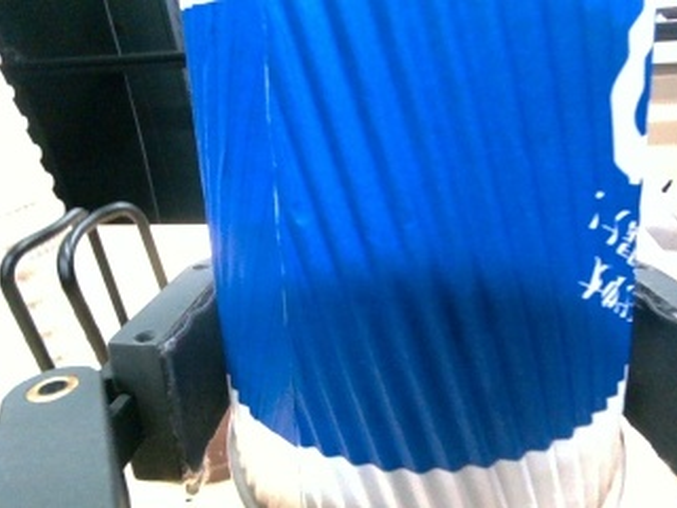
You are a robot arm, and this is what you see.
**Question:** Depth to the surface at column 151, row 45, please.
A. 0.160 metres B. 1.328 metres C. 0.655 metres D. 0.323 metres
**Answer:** B. 1.328 metres

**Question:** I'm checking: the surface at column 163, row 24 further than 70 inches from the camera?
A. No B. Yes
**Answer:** A. No

